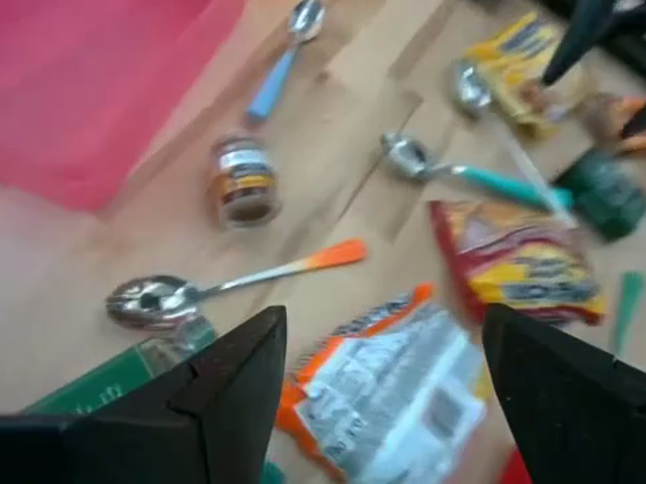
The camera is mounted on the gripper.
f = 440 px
<question>Which side edge of the image is the yellow packet at pixel (512,55) close to, right or left?</question>
<answer>right</answer>
<question>Suppose this picture is shown in an ordinary, unmirrored preview. Does the yellow packet at pixel (512,55) appear on the right or left side of the light blue handle at pixel (264,101)?</question>
<answer>right</answer>
<question>Of two statements, 'the pink bin at pixel (54,78) is left of the centre' and 'the pink bin at pixel (54,78) is right of the centre', which is false, the first or the second?</question>
<answer>the second</answer>
<question>Going to the small spice jar at pixel (242,188) and then back again, does the gripper move rightward first, in the camera's view?</question>
<answer>no</answer>
